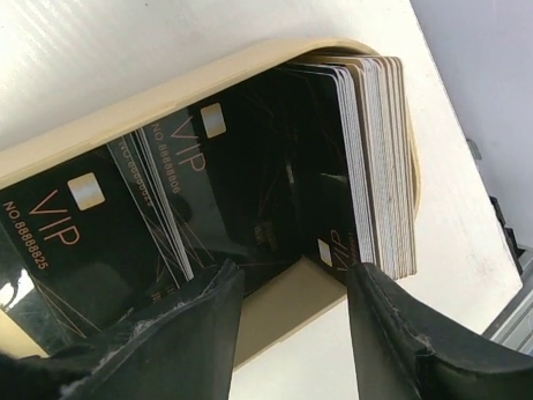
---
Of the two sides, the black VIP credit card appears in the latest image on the left.
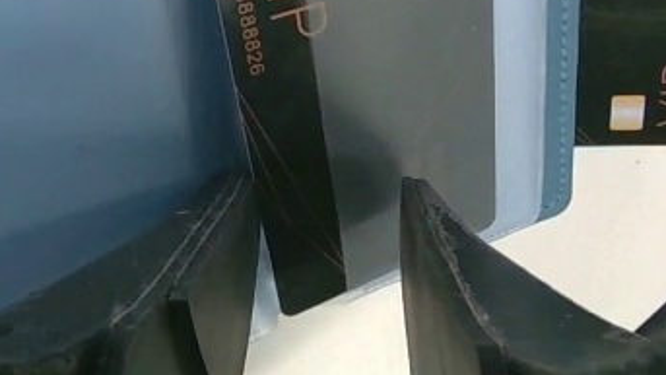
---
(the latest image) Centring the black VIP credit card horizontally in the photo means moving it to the left.
